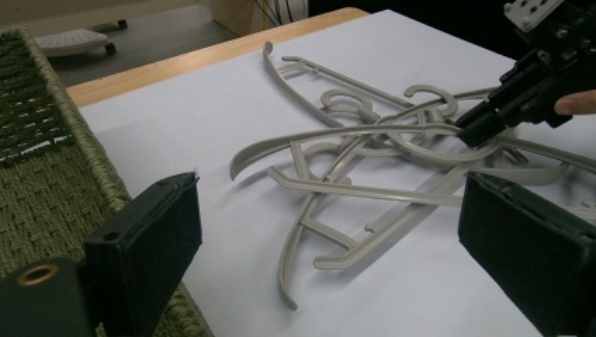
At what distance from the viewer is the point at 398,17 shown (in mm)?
639

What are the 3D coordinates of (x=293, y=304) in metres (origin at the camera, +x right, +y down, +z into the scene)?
(-0.003, 0.097, 0.216)

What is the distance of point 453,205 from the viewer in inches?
10.79

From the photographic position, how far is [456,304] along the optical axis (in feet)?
0.751

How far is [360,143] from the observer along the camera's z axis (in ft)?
1.108

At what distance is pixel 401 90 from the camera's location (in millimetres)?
436

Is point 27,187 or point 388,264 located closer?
point 388,264

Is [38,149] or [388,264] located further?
[38,149]

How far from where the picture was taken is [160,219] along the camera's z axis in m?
0.072

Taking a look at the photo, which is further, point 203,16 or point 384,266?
point 203,16

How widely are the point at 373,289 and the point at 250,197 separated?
0.134 metres

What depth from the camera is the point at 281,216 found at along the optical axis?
0.276 m

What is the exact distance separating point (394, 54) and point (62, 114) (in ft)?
1.582

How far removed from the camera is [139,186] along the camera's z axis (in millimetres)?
290

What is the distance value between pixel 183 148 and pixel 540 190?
1.245 feet

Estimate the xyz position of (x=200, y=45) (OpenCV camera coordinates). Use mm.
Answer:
(-547, -693, 1718)

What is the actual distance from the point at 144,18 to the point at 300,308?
7.257 feet

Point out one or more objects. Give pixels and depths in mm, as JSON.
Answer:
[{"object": "basket", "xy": [42, 174], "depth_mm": 286}]
